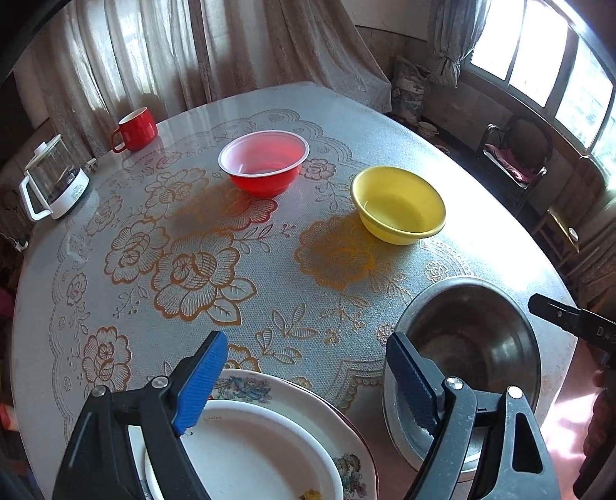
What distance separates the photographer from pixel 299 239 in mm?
261

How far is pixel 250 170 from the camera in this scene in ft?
1.020

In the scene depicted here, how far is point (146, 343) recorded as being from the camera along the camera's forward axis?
19.6 cm

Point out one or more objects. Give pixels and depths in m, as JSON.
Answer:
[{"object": "stacked plates", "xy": [270, 442], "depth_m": 0.138}, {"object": "red bowl", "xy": [264, 164], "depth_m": 0.318}, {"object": "yellow bowl", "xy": [399, 206], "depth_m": 0.285}, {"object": "worktop", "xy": [270, 250], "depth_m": 0.254}, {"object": "steel bowl", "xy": [468, 346], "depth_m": 0.192}]

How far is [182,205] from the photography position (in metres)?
0.294

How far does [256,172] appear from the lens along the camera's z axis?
0.318 metres

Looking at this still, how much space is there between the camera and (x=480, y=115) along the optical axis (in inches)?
52.37

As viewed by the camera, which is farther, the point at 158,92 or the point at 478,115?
the point at 478,115

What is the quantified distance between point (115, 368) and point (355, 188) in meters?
0.335

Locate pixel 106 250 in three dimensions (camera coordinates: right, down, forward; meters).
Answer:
(-0.297, -0.027, 0.257)

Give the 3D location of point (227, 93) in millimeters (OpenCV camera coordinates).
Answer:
(-550, -1225, 1255)

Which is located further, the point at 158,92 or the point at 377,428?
the point at 158,92

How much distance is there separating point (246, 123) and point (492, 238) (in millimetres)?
502

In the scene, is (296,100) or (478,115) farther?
(478,115)

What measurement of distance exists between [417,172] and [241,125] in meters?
0.357

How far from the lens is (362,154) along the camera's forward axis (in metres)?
0.353

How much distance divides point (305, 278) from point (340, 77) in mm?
1690

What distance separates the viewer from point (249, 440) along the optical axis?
142 millimetres
